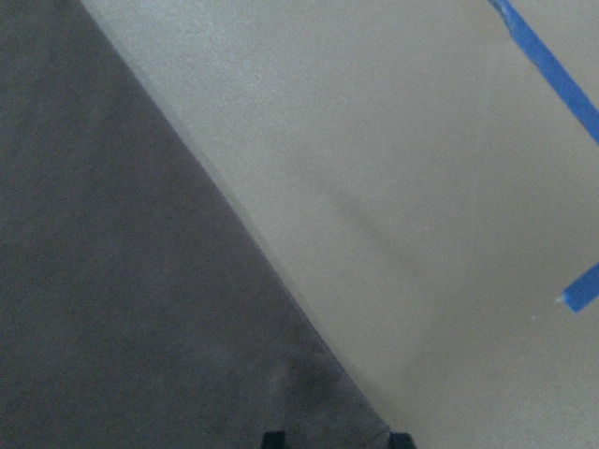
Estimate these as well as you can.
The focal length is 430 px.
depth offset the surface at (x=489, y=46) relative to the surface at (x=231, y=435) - 3.0 centimetres.
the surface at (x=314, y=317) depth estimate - 16.8 centimetres.
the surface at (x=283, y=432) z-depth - 16.0 centimetres.
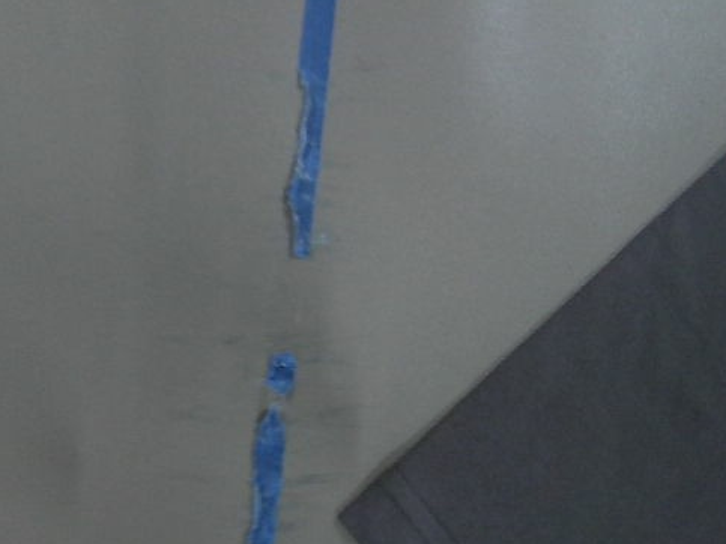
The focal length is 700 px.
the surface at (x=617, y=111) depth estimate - 24.4 centimetres.
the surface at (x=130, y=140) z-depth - 21.0 centimetres.
